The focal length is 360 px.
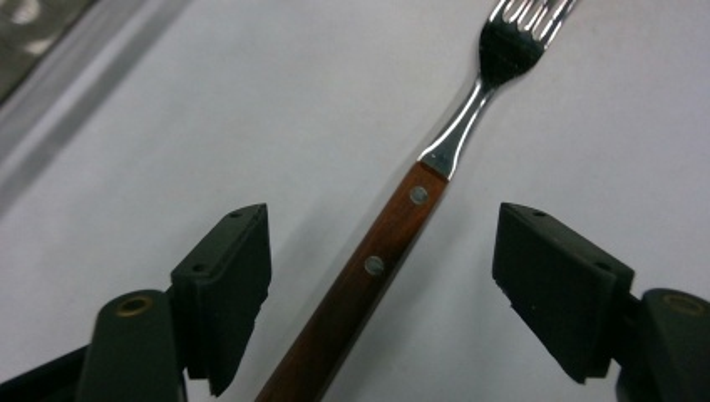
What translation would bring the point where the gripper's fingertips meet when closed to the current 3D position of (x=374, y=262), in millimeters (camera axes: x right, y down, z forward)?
(-3, 12, 3)

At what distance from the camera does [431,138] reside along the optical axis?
13.0cm

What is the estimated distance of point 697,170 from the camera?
132 millimetres

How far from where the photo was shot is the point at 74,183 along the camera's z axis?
0.12 m

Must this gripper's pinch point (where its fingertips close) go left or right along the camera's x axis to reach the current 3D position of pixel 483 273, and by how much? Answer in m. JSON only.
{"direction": "right", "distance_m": 0.035}

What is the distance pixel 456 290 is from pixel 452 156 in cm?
4.6

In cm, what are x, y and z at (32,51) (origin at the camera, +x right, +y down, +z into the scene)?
(-10.8, -5.0, 12.1)

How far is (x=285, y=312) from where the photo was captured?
121 millimetres

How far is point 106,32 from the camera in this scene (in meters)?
0.13

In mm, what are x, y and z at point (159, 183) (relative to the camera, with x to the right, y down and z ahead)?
(-67, -6, 125)

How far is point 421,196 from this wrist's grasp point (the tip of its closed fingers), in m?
0.02

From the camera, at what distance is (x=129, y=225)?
12.3 cm

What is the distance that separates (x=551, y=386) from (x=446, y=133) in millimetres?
93

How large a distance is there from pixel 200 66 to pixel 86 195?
0.06m

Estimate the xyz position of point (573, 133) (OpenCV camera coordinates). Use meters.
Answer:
(0.080, -0.025, 0.132)

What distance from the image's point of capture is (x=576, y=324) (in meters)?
0.07

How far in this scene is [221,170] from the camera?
12.6 cm

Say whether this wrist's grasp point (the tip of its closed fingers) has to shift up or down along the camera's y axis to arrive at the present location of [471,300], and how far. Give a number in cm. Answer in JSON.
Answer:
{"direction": "down", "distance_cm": 2.6}

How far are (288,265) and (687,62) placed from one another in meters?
0.17

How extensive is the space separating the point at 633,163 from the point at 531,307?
87 millimetres

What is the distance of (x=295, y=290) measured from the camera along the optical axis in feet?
0.40

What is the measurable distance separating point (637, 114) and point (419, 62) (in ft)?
0.27
